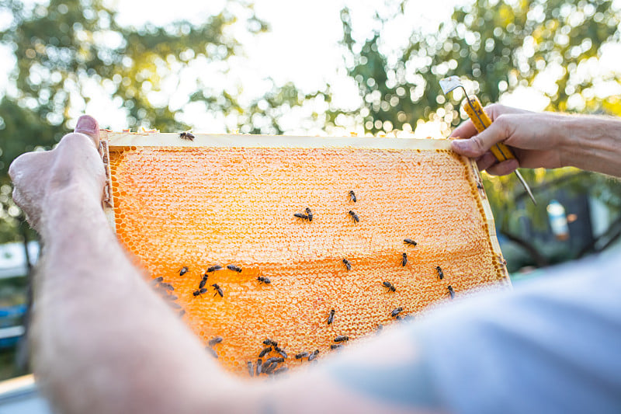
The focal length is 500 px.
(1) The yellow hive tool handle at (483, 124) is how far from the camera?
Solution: It's about 0.571 meters away.
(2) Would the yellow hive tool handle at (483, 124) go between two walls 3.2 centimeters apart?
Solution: Yep
